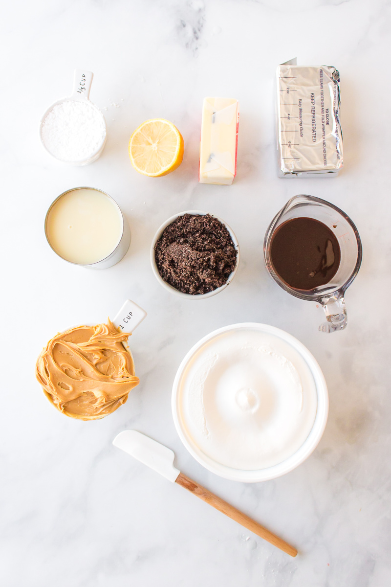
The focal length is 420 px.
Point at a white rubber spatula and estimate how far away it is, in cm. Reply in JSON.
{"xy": [169, 470], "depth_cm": 40.7}
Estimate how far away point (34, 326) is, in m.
0.427
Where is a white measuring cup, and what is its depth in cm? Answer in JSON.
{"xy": [121, 325], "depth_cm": 38.4}
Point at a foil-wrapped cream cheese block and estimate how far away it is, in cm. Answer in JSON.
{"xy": [308, 120], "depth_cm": 40.0}
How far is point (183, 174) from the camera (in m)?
0.422
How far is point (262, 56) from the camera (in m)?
0.420
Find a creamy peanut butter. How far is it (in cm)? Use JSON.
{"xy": [87, 371], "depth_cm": 36.8}
